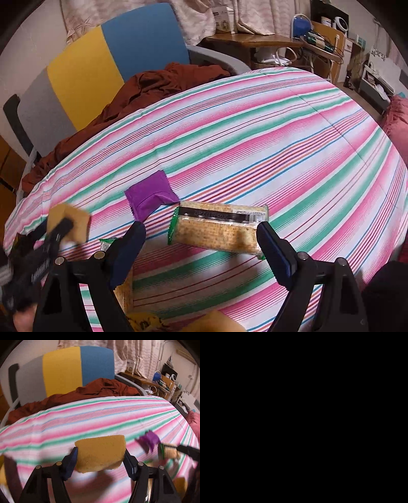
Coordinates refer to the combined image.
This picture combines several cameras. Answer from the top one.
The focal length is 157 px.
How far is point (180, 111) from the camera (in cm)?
29.7
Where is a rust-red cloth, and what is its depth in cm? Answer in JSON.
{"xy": [158, 84], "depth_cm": 45.3}
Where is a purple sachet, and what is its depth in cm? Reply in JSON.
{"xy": [150, 196], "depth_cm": 17.8}
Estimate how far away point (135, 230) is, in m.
0.096
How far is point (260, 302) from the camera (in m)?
0.117
